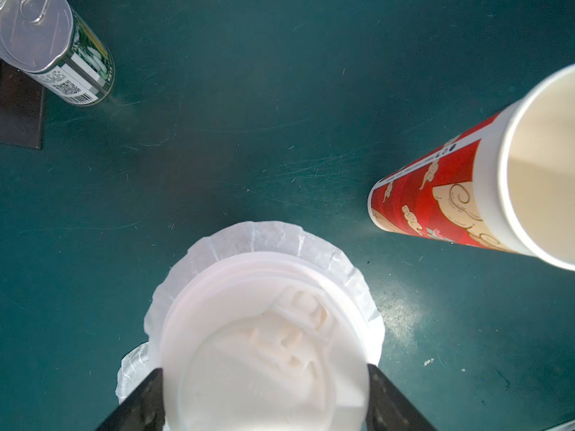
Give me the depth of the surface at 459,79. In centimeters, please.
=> 30.0
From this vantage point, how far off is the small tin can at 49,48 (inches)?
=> 7.8
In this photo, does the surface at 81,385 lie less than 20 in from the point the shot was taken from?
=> Yes
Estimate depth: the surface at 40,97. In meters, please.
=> 0.249
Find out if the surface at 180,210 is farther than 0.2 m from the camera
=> Yes
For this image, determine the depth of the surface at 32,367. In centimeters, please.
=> 24.7
